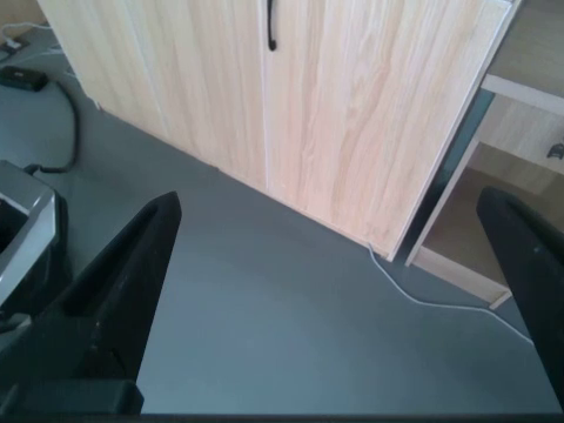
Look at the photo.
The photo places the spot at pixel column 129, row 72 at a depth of one thousand one hundred seventy-eight millimetres.
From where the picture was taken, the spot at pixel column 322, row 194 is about one thousand ninety millimetres away.
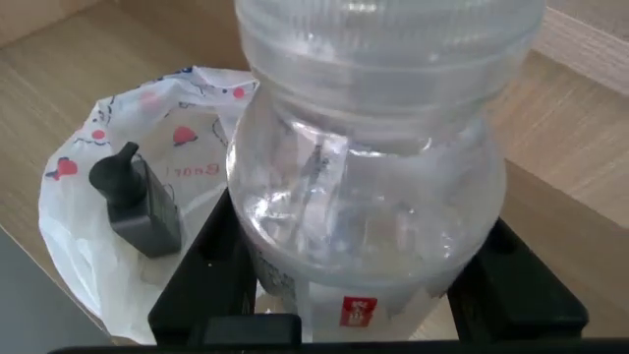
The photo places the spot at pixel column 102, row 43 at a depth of four hundred eighty-five millimetres.
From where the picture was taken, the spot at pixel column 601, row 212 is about four hundred four millimetres away.
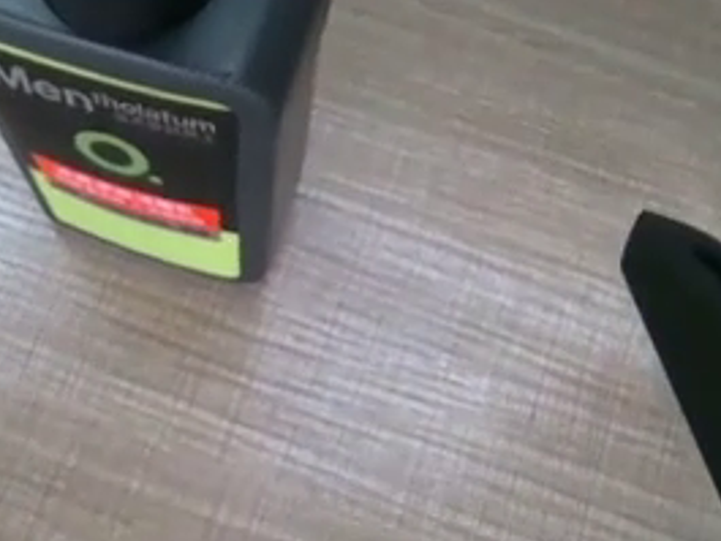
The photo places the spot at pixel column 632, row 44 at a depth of two hundred fifty-six millimetres.
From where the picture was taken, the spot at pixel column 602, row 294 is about two hundred thirty-two millimetres away.
